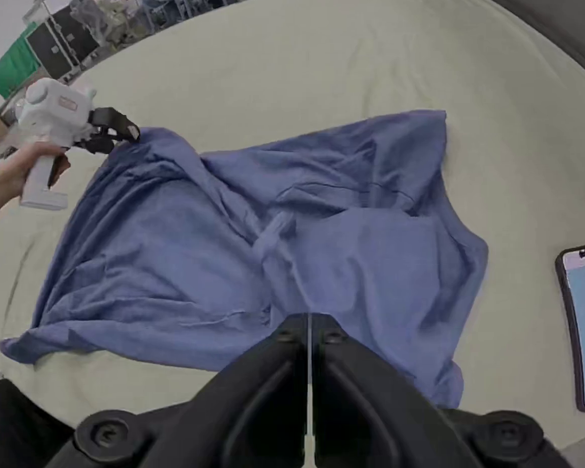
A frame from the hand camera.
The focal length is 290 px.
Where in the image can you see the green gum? I can't spot any green gum.
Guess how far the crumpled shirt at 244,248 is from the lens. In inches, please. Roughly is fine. Around 12 inches
